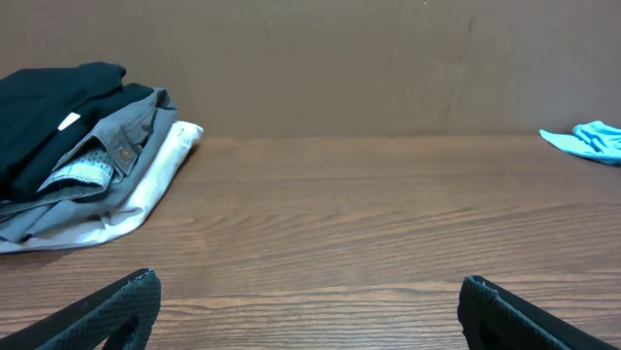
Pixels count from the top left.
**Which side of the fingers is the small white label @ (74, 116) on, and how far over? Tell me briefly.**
261 millimeters left, approximately.

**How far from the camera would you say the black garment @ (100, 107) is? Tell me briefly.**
About 369 millimeters from the camera.

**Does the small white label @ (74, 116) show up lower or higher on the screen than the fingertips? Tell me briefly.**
The small white label @ (74, 116) is higher in the photo.

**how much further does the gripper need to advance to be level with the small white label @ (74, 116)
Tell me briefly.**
266 millimeters.

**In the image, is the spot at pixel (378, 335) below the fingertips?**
Yes.

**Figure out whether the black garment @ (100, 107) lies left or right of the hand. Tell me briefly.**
Easy: left.

